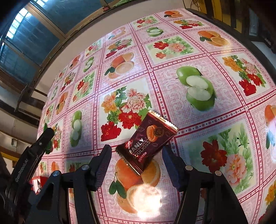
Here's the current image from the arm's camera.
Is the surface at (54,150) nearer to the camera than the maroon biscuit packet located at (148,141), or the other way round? the maroon biscuit packet located at (148,141)
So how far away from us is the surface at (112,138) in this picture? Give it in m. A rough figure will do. approximately 0.16m
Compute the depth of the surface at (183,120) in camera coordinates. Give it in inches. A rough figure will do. approximately 5in
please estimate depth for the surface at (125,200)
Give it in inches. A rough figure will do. approximately 5in
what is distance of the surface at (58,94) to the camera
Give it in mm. approximately 351mm
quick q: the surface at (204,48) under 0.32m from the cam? yep
